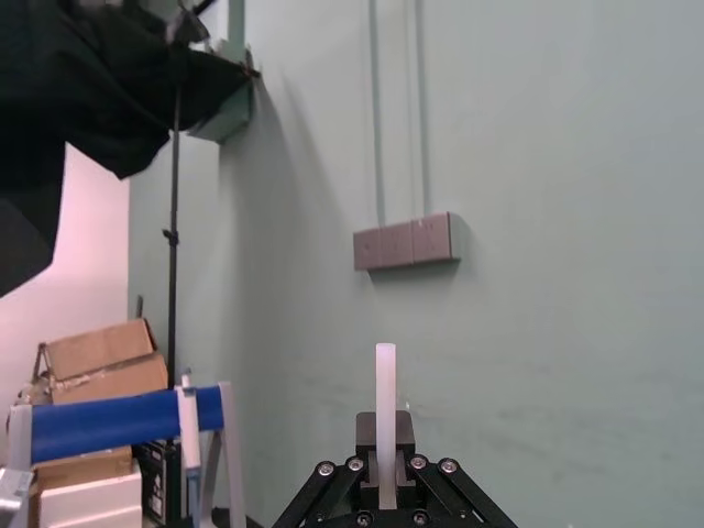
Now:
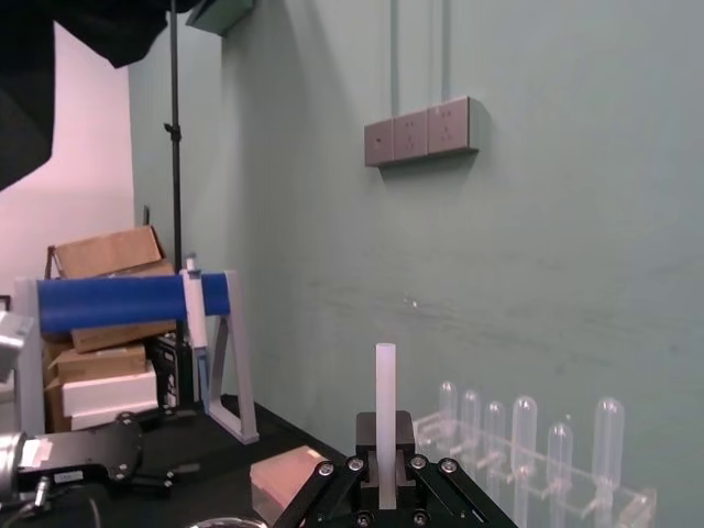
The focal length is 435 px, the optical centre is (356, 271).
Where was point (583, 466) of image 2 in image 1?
out of view
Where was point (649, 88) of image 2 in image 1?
[608, 211]
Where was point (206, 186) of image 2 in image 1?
[200, 280]
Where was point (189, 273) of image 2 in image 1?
[184, 390]
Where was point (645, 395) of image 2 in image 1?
[643, 508]
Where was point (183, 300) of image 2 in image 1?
[176, 418]
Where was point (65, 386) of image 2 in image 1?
[44, 494]
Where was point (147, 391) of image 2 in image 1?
[132, 495]
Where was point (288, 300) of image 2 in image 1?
[281, 398]
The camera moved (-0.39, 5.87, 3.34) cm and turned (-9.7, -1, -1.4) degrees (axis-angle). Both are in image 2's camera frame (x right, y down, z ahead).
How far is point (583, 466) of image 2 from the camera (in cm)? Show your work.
Same point in image 1: out of view, so can't triangulate
Depth ≈ 64.6 cm
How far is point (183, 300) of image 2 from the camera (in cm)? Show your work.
Same point in image 1: (176, 418)
Lens distortion: small
Corrected for the turn = (176, 418) rotated by (9.7, 1, 1.4) degrees = (189, 335)
Shift in y = 335 - 300 = 35 px
Pixels from centre = 335 - 271 = 64 px
Depth = (focal length · move down - pixels from centre · move ahead) / shift = (435 · 5.87 - 64 · 3.34) / 35 = (2553.45 - 213.76) / 35 = 2339.69 / 35 = 66.8 cm
